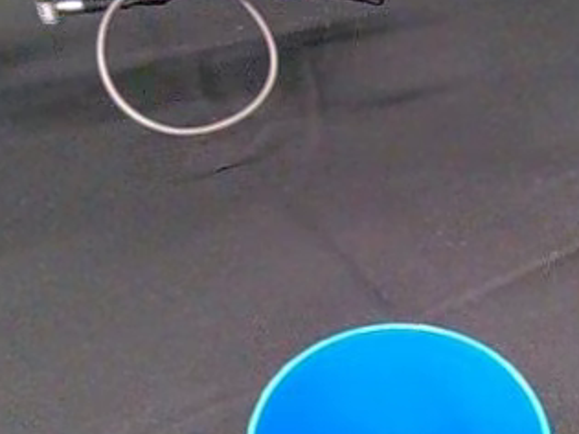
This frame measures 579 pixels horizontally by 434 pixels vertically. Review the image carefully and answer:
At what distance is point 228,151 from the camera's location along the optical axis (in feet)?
1.299

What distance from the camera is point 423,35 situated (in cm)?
48.1

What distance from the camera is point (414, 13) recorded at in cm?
50.8

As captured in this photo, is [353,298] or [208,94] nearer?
[353,298]

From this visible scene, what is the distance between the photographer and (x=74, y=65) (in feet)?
1.636

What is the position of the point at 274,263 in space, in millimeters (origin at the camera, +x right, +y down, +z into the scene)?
(-6, 21, 322)

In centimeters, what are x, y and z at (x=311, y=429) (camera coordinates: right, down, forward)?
(0.6, 5.1, 17.5)

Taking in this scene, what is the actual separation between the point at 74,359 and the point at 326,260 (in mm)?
110

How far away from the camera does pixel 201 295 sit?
31.1 centimetres

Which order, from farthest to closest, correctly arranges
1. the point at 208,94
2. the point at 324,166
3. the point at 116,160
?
the point at 208,94
the point at 116,160
the point at 324,166

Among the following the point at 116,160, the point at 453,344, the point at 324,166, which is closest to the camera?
the point at 453,344

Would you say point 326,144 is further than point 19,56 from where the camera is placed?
No

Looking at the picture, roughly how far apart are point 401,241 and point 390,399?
151 mm

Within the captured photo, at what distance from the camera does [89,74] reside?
48.4 centimetres

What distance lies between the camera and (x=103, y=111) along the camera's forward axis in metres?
0.445

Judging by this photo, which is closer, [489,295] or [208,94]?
[489,295]

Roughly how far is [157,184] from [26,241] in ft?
0.222

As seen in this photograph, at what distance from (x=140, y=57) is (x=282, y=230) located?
215 millimetres

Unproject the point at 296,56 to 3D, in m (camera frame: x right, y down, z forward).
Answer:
(0.006, -0.105, 0.477)

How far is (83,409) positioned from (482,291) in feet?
0.527

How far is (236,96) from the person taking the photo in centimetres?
44.2

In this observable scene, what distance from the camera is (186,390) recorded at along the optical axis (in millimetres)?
272

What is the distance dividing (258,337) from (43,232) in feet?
0.432
